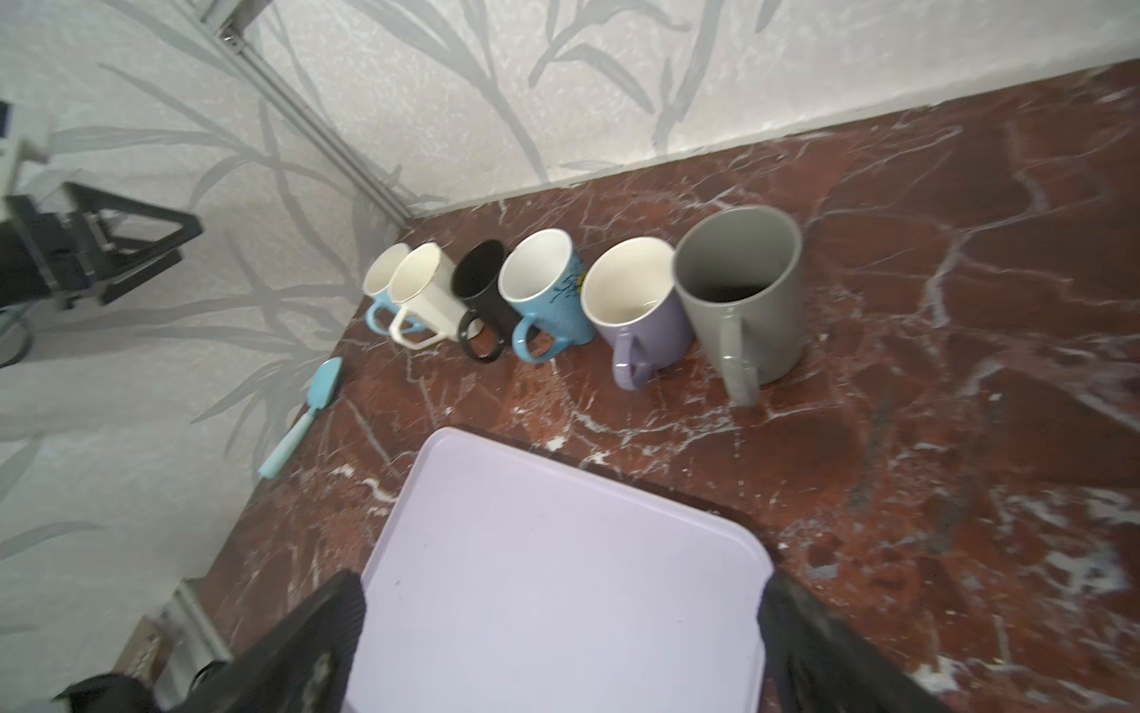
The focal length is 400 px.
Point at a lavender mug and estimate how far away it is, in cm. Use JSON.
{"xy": [631, 303], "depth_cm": 40.3}
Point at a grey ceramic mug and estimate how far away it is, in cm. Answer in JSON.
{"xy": [738, 271], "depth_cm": 31.7}
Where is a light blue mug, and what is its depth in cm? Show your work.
Location: (536, 300)
Edges: (510, 304), (580, 286)
Apparent span = √((580 - 510)² + (304 - 286)²) = 72 px
Actual span ≈ 6.7 cm
Distance = focal length · actual span / apparent span = 400 · 6.7 / 72 = 37.2 cm
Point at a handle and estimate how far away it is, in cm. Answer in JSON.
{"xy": [287, 447], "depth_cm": 63.7}
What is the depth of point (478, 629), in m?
0.36
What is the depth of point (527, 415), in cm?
44.5
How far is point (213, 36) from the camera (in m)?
0.62
